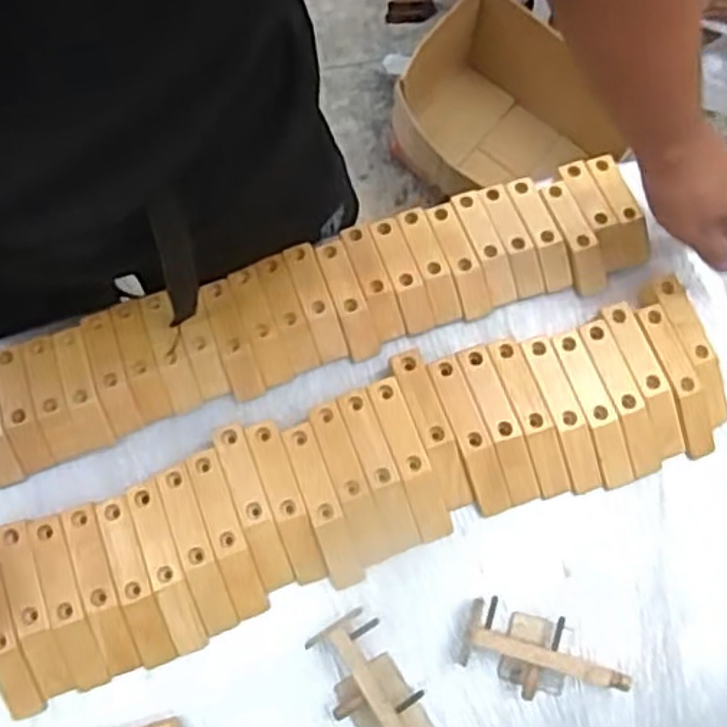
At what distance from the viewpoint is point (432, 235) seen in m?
0.687

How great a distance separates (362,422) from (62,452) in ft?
0.787

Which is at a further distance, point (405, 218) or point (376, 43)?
point (376, 43)

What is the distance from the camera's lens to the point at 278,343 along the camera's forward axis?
66.2 cm

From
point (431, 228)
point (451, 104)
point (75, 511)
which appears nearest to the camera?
point (75, 511)

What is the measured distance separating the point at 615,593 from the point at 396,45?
1.218 meters

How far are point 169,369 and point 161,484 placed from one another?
9.3cm

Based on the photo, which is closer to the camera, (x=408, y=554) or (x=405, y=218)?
(x=408, y=554)

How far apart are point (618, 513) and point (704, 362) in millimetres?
143

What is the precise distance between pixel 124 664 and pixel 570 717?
1.099 feet

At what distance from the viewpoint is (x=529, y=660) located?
587 millimetres

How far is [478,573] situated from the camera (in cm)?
62.6

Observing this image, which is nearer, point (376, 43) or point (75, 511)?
point (75, 511)

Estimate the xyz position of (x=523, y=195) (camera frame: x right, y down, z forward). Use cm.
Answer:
(13.8, -14.5, 70.0)

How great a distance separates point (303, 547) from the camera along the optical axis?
2.020ft

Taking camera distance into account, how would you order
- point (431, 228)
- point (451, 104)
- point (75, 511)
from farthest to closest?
point (451, 104), point (431, 228), point (75, 511)

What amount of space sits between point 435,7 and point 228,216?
0.981 metres

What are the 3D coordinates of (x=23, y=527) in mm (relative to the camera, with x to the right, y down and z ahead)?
(-257, 124, 615)

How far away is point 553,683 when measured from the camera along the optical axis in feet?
1.975

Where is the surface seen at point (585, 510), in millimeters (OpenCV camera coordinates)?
(174, 115, 637)

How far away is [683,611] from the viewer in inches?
24.58

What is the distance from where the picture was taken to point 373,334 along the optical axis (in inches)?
26.24

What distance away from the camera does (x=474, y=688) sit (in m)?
0.606
